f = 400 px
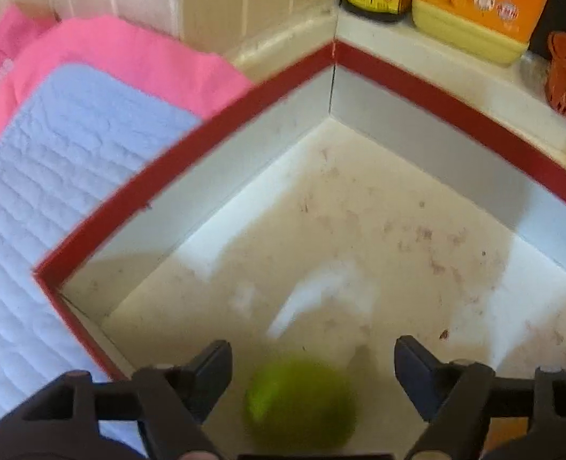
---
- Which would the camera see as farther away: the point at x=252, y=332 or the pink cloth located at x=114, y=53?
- the pink cloth located at x=114, y=53
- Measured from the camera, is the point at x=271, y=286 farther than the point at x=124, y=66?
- no
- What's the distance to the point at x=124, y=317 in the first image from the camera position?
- 20.0 cm
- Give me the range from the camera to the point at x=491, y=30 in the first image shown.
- 35.6 cm
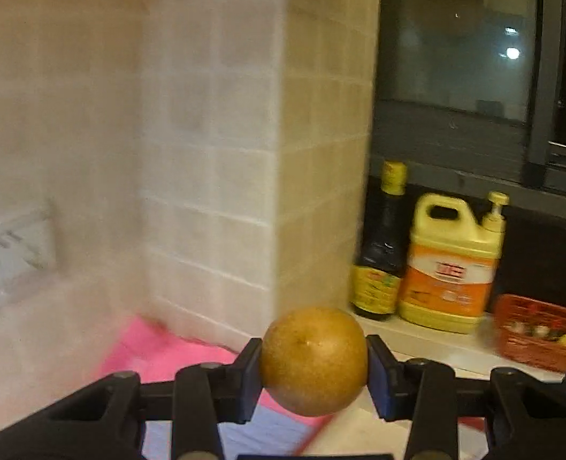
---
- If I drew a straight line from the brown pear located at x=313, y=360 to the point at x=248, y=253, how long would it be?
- 31.7 cm
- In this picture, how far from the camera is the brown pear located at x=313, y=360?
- 12.2 cm
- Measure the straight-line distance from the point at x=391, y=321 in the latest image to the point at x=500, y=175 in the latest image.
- 30.9 cm
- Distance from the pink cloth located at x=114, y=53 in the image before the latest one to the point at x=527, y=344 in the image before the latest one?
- 33.3 cm
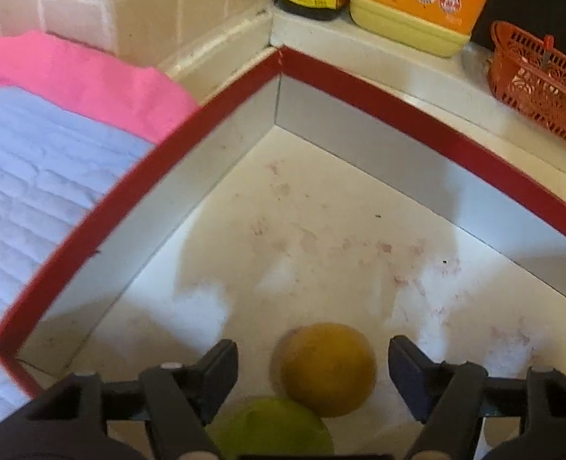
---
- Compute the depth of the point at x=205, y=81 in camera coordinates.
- 35.1 cm
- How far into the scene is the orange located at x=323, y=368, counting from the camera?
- 15.7 cm
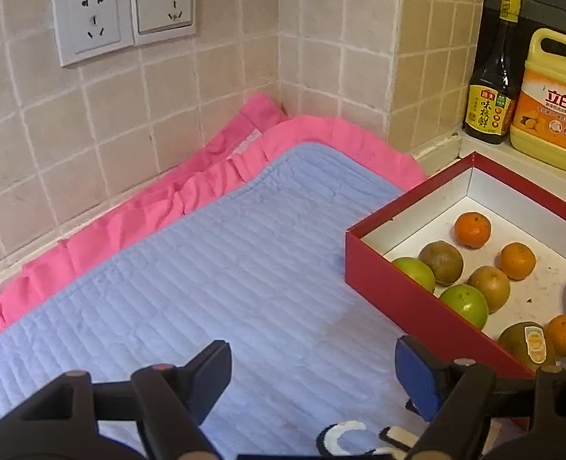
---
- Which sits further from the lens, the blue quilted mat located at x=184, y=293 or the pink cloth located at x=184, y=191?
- the pink cloth
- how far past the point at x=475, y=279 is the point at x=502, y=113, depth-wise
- 24.1 cm
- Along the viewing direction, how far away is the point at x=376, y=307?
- 35.9 cm
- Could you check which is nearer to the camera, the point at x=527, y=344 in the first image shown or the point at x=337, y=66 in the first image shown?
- the point at x=527, y=344 in the first image shown
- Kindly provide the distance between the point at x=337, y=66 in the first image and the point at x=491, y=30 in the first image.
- 24.8 cm
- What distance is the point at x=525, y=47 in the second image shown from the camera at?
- 48.7 cm
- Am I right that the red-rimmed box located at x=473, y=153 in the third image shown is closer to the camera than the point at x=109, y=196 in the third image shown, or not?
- no
